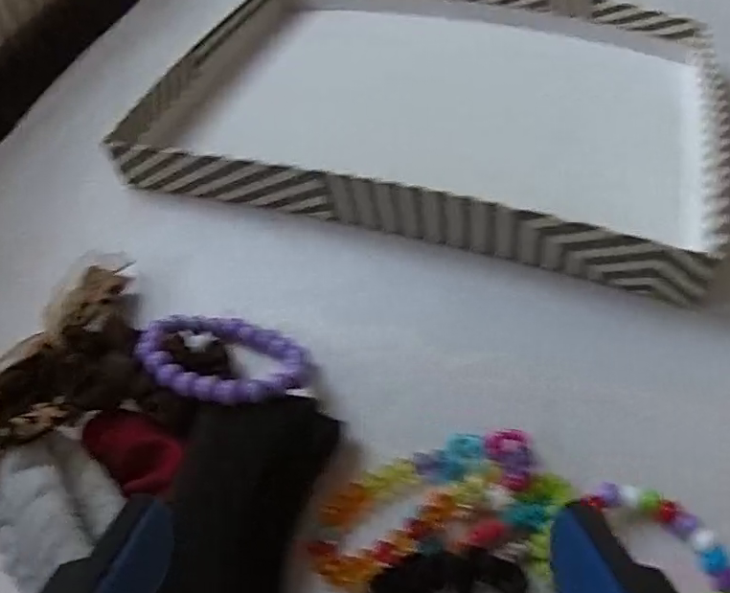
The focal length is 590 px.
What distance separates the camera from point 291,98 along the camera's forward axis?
0.372 metres

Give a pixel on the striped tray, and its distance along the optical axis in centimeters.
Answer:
(382,197), 27.0 centimeters

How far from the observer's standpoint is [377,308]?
262 mm

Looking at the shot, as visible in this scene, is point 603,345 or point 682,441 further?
point 603,345

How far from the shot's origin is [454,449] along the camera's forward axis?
8.46 inches

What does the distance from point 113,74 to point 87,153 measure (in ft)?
0.372

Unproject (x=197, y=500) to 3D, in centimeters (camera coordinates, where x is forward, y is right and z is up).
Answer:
(19.0, -5.8, -7.0)

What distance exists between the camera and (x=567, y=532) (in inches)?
4.09

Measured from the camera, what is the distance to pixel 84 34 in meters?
0.586

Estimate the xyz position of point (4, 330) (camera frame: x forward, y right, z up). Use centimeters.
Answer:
(28.8, -20.4, -1.5)

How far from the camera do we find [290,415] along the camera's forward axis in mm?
210

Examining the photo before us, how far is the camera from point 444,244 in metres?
0.279

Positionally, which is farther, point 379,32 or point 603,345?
point 379,32

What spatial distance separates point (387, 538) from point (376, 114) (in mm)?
247

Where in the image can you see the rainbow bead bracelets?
[459,508]

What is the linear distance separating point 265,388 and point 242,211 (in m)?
0.128

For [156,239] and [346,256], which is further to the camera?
[156,239]

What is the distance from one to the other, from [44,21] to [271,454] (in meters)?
0.583

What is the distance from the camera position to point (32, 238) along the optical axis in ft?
1.088
